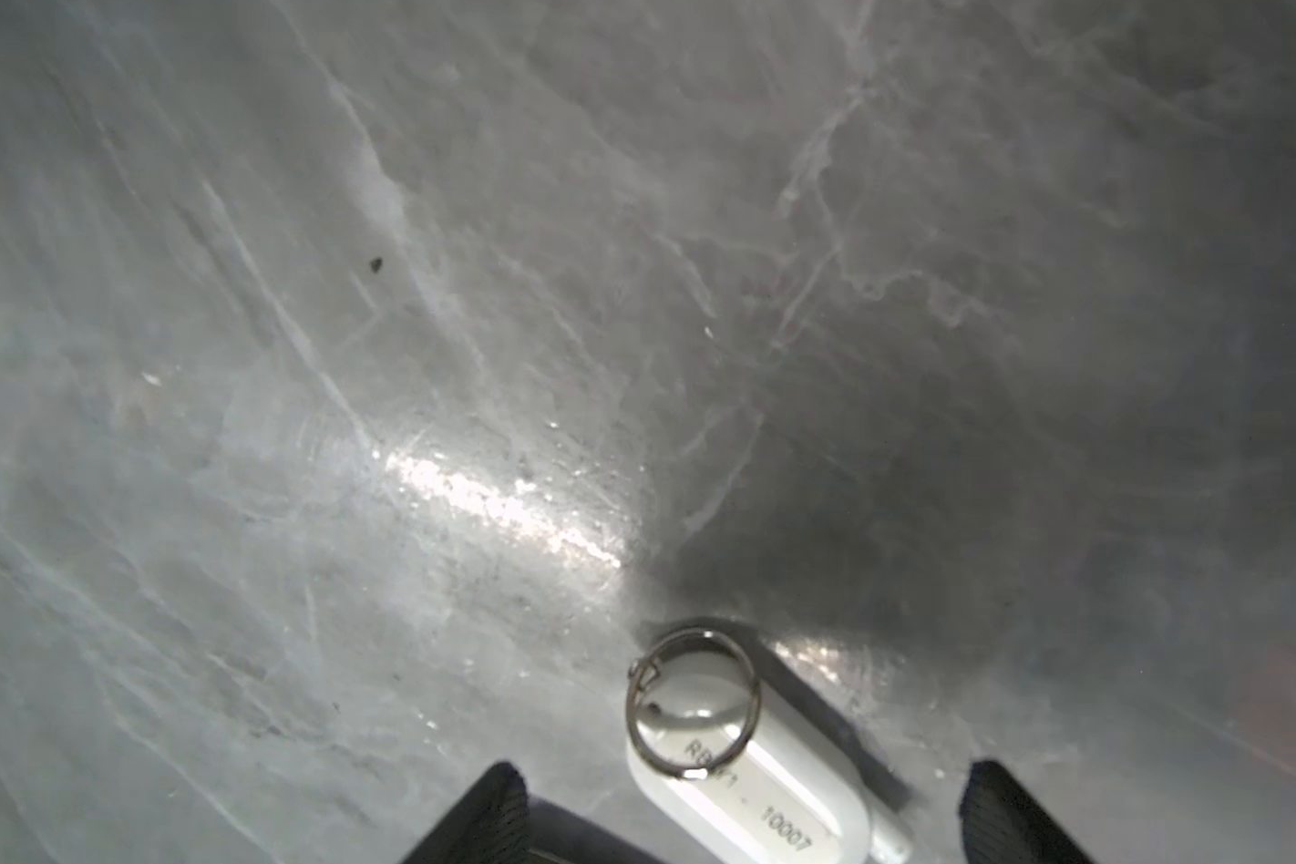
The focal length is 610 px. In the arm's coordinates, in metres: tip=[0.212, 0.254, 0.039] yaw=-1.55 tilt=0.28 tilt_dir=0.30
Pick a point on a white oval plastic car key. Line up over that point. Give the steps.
White oval plastic car key: pixel (769, 816)
Spot straight below the gripper: (736, 708)
Error right in the image ~ 0.007 m
Error up in the image ~ -0.019 m
Image right, in the arm's axes = (cos(yaw), sin(yaw)) = (cos(-1.55), sin(-1.55)) = (0.021, -1.000)
Image up, in the arm's axes = (-sin(yaw), cos(yaw)) = (1.000, 0.021)
Move = error right * image right + error up * image up = 0.007 * (0.021, -1.000) + (-0.019) * (1.000, 0.021) = (-0.019, -0.007) m
Target = tip + move = (0.212, 0.254) + (-0.019, -0.007) = (0.193, 0.247) m
Distance to move = sqrt((-0.019)**2 + (-0.007)**2) = 0.02025 m
Already lined up (within 0.02 m)? 0.02025 >= 0.02, so no
